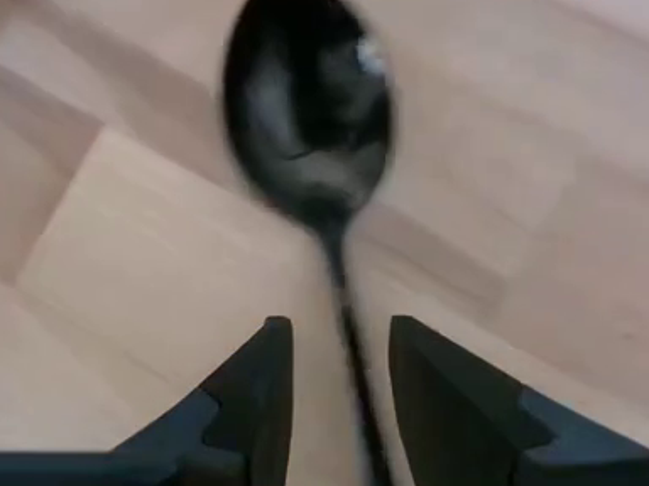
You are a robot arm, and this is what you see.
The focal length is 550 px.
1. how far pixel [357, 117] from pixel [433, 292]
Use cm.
4.8 centimetres or so.
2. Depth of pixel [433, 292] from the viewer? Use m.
Roughly 0.142 metres from the viewpoint.
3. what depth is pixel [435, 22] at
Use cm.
Maybe 14.9 centimetres.
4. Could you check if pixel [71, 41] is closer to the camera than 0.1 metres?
no
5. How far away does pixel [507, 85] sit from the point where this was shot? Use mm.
Around 148 millimetres.
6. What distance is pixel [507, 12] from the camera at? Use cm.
The depth is 15.0 centimetres.
